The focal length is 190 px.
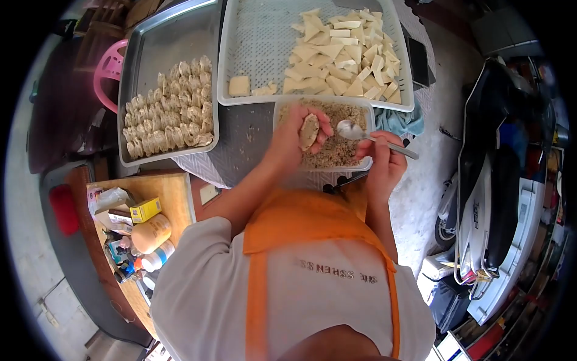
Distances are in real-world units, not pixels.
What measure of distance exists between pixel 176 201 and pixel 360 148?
2.015 ft

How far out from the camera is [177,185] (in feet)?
1.895

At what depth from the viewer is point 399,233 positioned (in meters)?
1.257

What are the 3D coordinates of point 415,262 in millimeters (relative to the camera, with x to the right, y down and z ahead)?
(1153, 724, 1282)

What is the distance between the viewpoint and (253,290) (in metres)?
0.157

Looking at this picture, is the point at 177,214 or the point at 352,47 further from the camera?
the point at 177,214

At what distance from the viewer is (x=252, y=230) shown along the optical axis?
0.236 meters

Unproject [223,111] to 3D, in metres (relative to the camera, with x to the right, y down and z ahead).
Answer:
(-0.154, -0.166, 0.406)

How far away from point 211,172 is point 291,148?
248mm

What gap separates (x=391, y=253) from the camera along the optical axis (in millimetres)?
344

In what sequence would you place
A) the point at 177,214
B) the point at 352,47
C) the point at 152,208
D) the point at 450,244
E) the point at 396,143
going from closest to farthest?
1. the point at 396,143
2. the point at 352,47
3. the point at 152,208
4. the point at 177,214
5. the point at 450,244

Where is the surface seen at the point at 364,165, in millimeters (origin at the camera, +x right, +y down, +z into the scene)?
(164, -34, 383)

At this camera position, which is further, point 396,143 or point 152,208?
point 152,208

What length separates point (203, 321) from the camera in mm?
116

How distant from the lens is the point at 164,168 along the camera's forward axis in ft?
3.644

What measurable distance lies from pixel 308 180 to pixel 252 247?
0.864ft

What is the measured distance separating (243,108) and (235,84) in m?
0.062

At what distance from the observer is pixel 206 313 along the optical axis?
0.406 ft

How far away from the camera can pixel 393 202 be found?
1.222m

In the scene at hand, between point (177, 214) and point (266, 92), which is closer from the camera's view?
point (266, 92)

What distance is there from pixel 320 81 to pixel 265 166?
239mm

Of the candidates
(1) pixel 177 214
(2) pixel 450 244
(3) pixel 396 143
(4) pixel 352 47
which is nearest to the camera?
(3) pixel 396 143

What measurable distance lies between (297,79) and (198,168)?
12.38 inches
